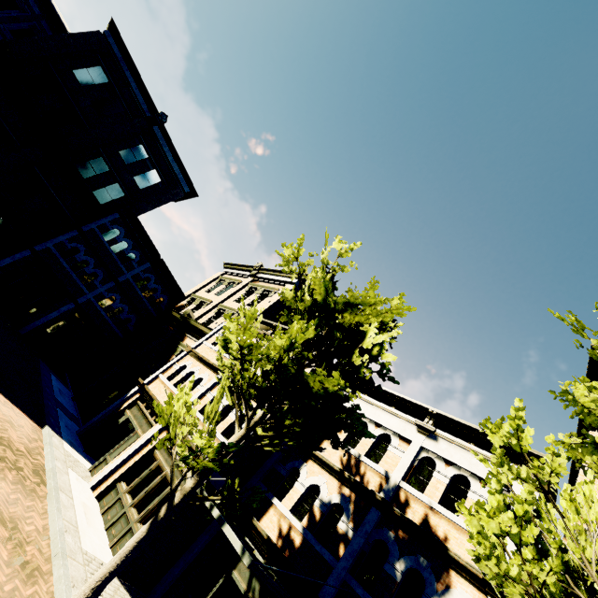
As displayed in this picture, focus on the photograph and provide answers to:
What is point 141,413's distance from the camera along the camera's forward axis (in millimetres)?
13961

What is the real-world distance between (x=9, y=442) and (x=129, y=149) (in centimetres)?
2057

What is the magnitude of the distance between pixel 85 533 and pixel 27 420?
16.2ft

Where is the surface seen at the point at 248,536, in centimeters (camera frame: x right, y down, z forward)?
(-161, 754, 948)

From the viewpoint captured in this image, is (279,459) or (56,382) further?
(56,382)

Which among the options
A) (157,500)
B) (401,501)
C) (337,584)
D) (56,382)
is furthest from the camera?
(56,382)

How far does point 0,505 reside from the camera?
21.2 feet

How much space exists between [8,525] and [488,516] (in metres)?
9.15

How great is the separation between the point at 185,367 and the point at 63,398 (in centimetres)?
684

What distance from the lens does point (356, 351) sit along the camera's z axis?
7492 mm

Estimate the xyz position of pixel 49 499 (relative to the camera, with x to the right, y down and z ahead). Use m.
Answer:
(-6.83, 5.50, 8.20)

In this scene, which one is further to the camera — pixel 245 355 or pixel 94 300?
pixel 94 300

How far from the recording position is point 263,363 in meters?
7.47

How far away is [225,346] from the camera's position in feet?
22.6

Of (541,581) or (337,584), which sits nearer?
(541,581)

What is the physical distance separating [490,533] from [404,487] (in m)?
5.21

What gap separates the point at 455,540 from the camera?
7637 mm

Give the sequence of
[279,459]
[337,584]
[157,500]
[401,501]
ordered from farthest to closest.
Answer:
[279,459] > [157,500] > [401,501] > [337,584]

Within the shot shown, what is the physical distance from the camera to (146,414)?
13.7 meters

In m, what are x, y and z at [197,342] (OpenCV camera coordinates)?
(-5.82, 2.49, 17.16)

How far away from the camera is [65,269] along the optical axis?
784 inches

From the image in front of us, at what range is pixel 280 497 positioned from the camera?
10.2m

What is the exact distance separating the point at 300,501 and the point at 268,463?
5.77 feet
